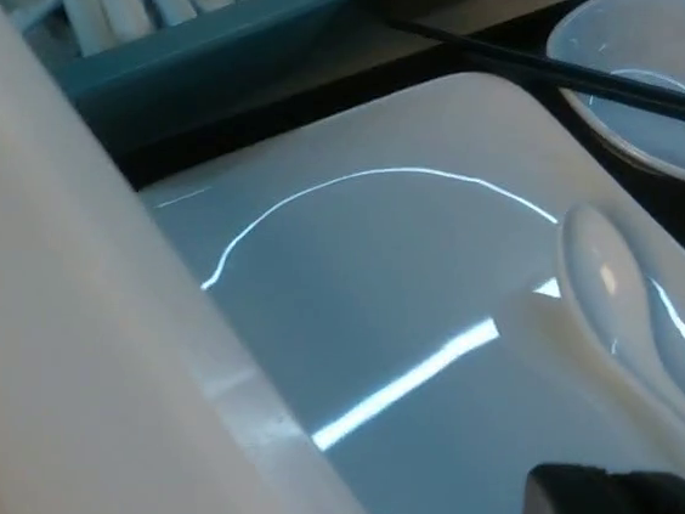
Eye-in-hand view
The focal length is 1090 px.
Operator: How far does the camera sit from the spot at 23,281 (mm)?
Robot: about 296 millimeters
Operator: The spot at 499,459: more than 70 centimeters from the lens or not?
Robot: no
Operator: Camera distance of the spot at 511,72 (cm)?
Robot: about 55.1 centimeters
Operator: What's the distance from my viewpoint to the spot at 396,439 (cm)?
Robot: about 42.1 centimeters
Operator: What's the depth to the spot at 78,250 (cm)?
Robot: about 27.2 centimeters
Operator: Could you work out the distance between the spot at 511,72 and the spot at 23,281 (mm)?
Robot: about 321 millimeters
